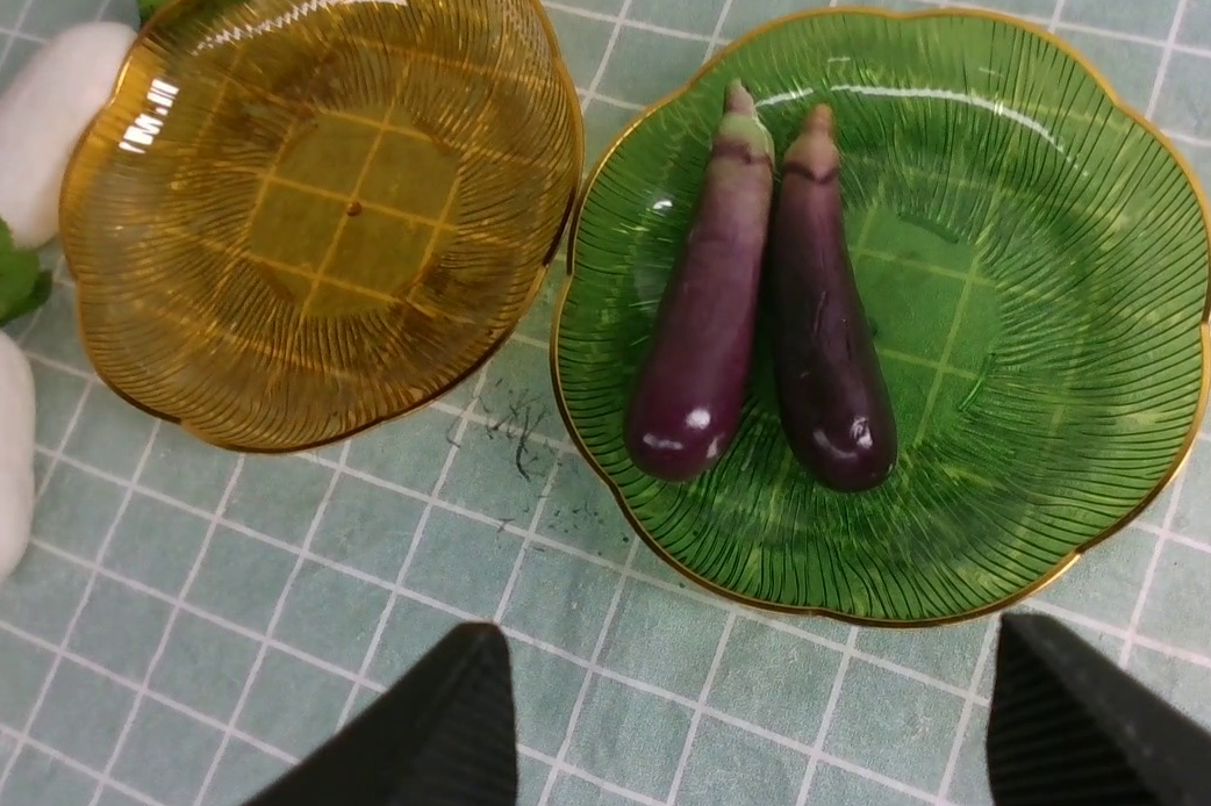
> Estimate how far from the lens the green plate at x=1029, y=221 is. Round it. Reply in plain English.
The range from the camera to the green plate at x=1029, y=221 is 0.43 meters.
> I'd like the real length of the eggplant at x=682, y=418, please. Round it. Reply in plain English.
From one end to the other, the eggplant at x=682, y=418 is roughly 0.15 meters.
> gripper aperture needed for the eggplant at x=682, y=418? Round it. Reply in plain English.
From the image, the width of the eggplant at x=682, y=418 is estimated at 0.04 meters.
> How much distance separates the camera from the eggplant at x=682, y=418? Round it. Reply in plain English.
The range from the camera to the eggplant at x=682, y=418 is 0.40 meters.
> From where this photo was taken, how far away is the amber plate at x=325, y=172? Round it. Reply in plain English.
The distance between the lens and the amber plate at x=325, y=172 is 0.51 meters.
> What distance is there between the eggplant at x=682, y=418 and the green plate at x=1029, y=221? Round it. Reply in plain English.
The Euclidean distance from the eggplant at x=682, y=418 to the green plate at x=1029, y=221 measures 0.16 meters.
